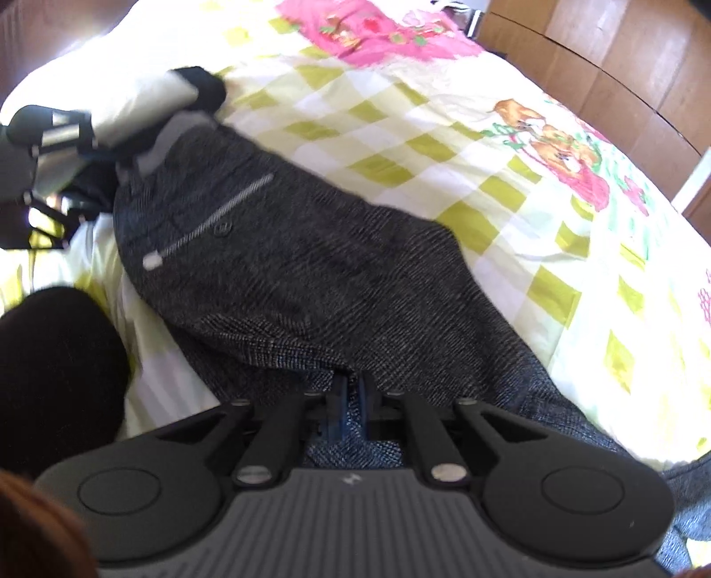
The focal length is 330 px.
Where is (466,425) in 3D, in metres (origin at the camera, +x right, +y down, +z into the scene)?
(0.029, 0.032, 0.075)

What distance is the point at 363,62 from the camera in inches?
21.45

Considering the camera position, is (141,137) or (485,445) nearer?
(485,445)

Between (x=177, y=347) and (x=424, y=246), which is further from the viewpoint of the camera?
(x=424, y=246)

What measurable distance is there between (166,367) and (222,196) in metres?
0.152

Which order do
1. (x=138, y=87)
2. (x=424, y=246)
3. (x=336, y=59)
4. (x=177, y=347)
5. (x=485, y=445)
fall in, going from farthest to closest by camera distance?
1. (x=336, y=59)
2. (x=138, y=87)
3. (x=424, y=246)
4. (x=177, y=347)
5. (x=485, y=445)

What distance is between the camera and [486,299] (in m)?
0.238

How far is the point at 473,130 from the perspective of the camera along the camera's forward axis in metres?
0.463

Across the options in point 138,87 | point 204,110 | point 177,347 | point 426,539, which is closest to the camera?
point 426,539

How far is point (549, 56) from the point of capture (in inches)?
54.57

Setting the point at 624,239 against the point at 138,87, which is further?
the point at 624,239

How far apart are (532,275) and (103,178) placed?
44.9 centimetres

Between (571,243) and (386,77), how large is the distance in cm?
39.0

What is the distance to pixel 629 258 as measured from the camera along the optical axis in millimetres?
350

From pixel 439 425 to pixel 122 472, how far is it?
72mm

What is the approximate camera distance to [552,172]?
44.1 cm

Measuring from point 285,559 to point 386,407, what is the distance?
0.067m

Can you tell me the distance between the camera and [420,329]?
22.0cm

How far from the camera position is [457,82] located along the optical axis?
2.100 feet

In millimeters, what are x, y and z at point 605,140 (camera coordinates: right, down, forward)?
(831, -515, 750)

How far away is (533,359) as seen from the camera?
0.702 ft

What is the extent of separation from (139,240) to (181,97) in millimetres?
204

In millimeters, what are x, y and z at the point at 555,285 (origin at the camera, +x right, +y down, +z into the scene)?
(203, -13, 283)
